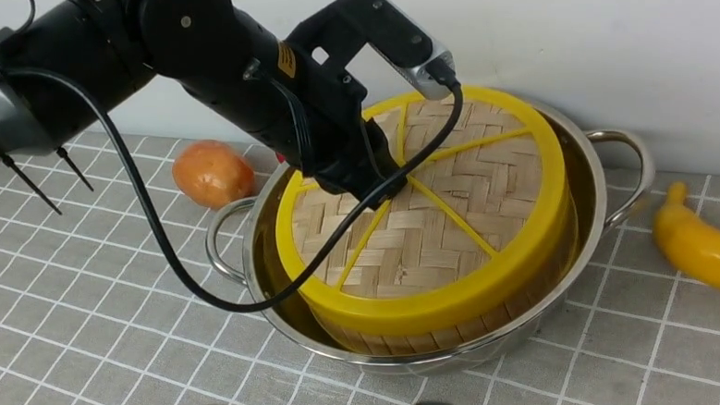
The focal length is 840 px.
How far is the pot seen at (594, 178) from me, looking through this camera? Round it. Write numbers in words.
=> Sixty-one centimetres.
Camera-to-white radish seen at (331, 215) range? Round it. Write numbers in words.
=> White radish not found.
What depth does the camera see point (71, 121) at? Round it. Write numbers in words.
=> Forty centimetres.
